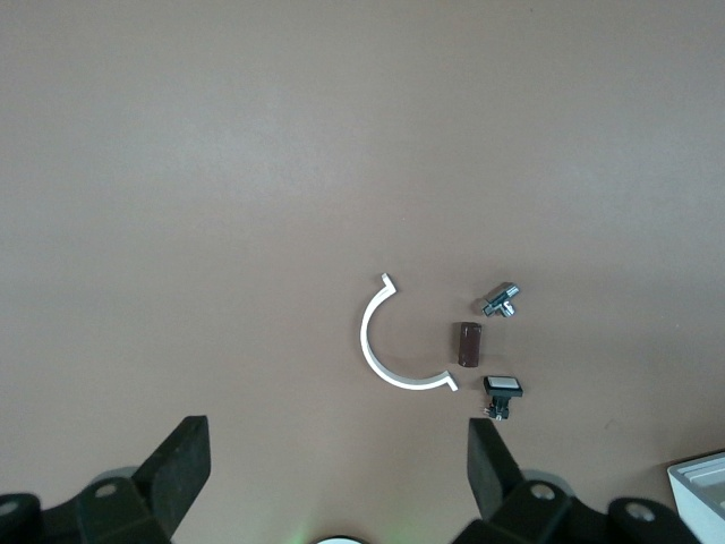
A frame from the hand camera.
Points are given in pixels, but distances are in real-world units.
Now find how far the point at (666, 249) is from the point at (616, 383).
Straight line: 0.21 m.
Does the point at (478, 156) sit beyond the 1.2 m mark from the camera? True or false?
False
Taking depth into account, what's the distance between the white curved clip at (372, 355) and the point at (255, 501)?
My estimate is 0.32 m.
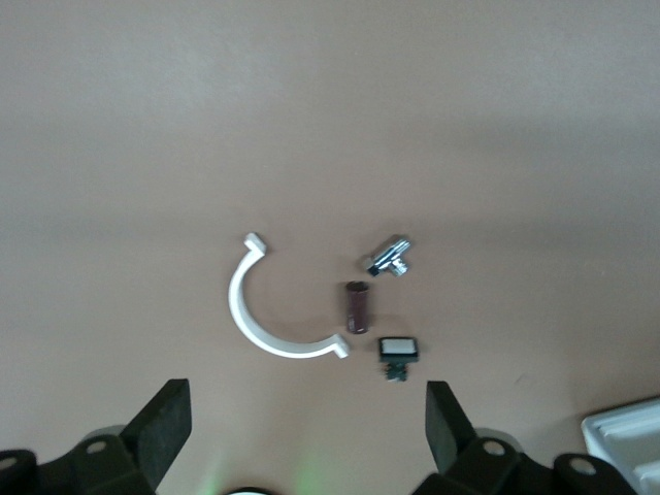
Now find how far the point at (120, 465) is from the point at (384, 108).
Straight line: 0.40 m.
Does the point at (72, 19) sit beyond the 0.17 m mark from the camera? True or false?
True
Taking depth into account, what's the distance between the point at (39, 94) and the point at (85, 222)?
My estimate is 0.15 m.
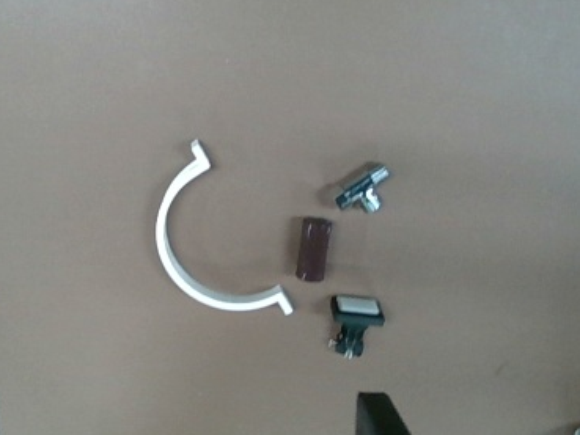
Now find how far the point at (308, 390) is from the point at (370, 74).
Straight line: 0.34 m.
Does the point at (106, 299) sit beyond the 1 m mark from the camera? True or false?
False
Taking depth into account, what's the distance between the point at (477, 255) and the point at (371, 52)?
My estimate is 0.24 m.
